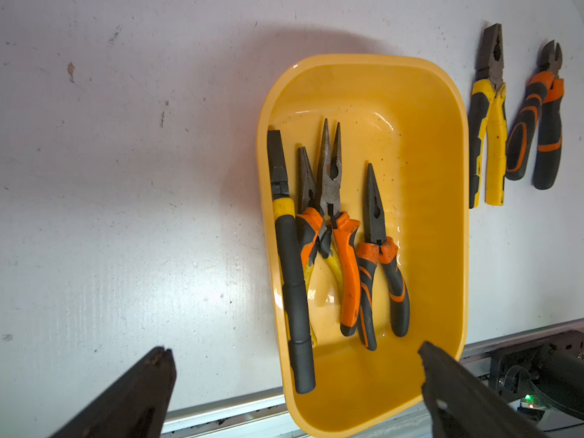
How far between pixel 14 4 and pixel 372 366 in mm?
352

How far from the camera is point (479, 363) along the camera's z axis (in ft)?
1.106

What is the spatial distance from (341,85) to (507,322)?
0.367 metres

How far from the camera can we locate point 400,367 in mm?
237

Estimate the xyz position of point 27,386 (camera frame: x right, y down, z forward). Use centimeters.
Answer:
(-17.9, 10.6, 17.9)

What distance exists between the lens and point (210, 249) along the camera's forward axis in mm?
207

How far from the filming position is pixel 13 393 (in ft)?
0.581

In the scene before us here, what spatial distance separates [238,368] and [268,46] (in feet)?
0.822

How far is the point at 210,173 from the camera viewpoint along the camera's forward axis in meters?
0.200

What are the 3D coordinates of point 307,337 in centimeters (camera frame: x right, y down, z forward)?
(1.1, 7.7, 18.2)

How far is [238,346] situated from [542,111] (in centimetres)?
42.2

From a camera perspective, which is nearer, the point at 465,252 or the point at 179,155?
the point at 179,155

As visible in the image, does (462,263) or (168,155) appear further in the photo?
(462,263)

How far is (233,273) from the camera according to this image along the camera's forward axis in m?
0.216

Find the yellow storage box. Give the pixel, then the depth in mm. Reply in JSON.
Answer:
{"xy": [428, 187], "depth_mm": 232}

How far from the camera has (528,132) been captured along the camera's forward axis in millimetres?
287

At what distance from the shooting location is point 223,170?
8.00 inches

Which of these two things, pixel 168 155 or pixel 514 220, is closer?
pixel 168 155
